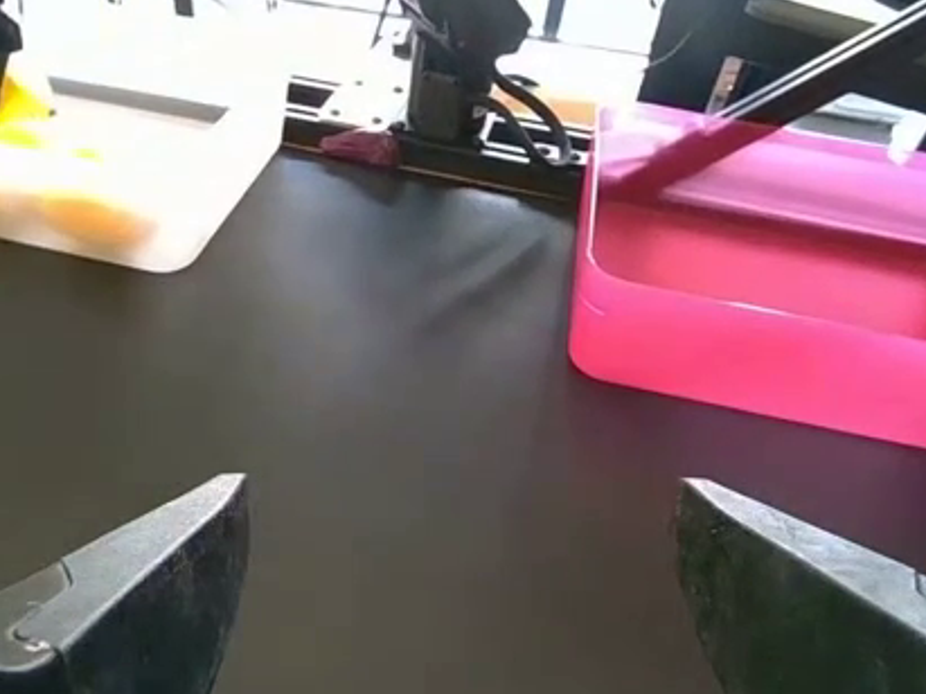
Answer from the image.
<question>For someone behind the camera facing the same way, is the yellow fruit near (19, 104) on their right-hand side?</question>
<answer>No.</answer>
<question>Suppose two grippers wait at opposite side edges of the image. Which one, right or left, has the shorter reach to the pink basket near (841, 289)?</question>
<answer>Right.</answer>
